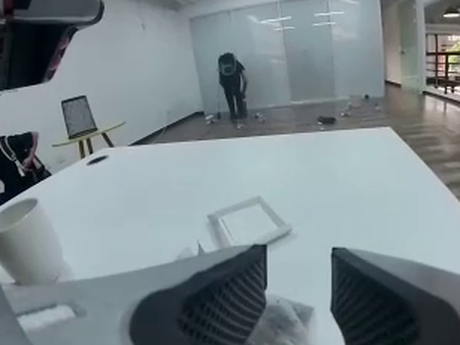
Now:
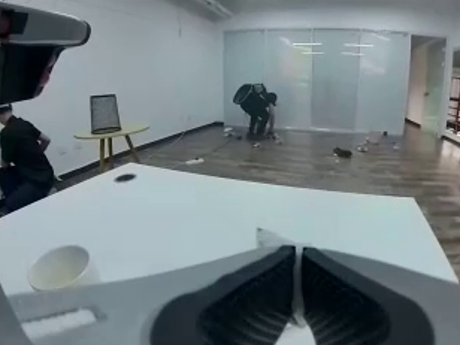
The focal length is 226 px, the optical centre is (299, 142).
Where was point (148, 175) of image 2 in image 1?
[122, 153]
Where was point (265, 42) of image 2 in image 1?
[232, 23]
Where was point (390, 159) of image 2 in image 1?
[374, 119]
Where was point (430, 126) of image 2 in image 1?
[411, 84]
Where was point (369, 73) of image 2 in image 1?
[342, 40]
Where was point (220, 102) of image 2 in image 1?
[196, 90]
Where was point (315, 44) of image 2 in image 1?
[284, 18]
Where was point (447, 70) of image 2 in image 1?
[420, 27]
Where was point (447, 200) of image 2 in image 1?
[436, 149]
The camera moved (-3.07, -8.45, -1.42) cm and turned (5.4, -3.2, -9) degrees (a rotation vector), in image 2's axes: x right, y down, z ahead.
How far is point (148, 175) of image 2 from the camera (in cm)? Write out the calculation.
Match in image 1: (122, 153)
Lens distortion: too large to triangulate
Depth ≈ 56.2 cm
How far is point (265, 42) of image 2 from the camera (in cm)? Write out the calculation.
Match in image 1: (232, 23)
Lens distortion: too large to triangulate
Depth ≈ 457.2 cm
